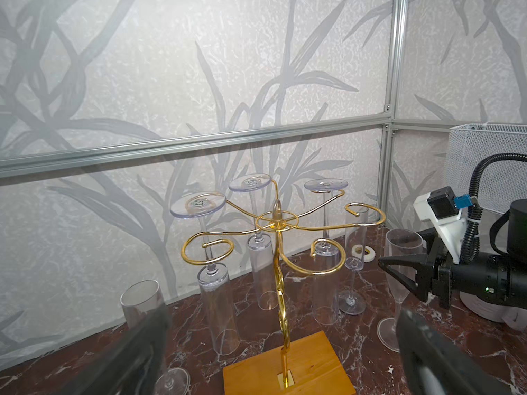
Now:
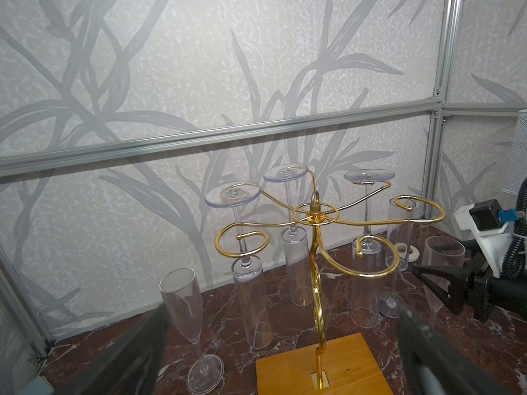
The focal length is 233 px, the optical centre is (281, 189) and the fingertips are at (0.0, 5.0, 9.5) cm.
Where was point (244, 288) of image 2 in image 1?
[210, 297]
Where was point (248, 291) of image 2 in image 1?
[215, 300]
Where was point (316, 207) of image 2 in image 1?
[278, 214]
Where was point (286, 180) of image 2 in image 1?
[251, 189]
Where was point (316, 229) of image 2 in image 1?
[278, 235]
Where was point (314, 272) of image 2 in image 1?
[278, 276]
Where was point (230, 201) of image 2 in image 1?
[196, 211]
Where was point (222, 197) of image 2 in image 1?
[187, 207]
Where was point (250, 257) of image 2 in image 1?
[216, 265]
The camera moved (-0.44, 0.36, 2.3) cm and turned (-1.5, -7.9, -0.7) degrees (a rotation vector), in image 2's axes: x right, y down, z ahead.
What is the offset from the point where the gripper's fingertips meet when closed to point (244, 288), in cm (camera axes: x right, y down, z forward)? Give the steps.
Match in image 1: (210, 297)
Lens distortion: small
With the camera's turn undone = (210, 297) rotated by (1.5, 7.9, 0.7) degrees = (243, 286)
Disparity in y = 286 - 288 = -2 px, too small to triangulate
Depth ~ 33.1 cm
Right of the camera ~ -5.3 cm
Down from the camera ~ 13.2 cm
From the fingertips = (right, down, depth) - fingertips = (-5.3, 13.2, 33.1) - (0.0, 5.0, 9.5) = (-5.3, 8.2, 23.6) cm
Between the fingers? no
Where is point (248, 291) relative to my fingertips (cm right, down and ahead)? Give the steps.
Match in image 1: (215, 300)
Lens distortion: small
With the camera's turn undone = (215, 300) rotated by (1.5, 7.9, 0.7) degrees = (248, 289)
Disparity in y = 289 - 291 = -2 px, too small to triangulate
Depth ~ 33.3 cm
Right of the camera ~ -4.7 cm
Down from the camera ~ 13.6 cm
From the fingertips = (right, down, depth) - fingertips = (-4.7, 13.6, 33.3) - (0.0, 5.0, 9.5) = (-4.7, 8.6, 23.8) cm
Between the fingers? no
